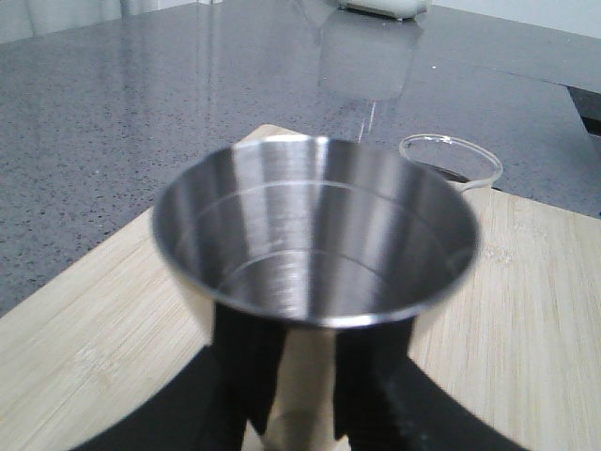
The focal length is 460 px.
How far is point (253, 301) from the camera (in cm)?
12.3
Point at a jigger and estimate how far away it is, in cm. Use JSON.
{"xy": [305, 246], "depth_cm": 12.8}
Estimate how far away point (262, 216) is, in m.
0.122
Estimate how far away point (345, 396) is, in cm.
7.7
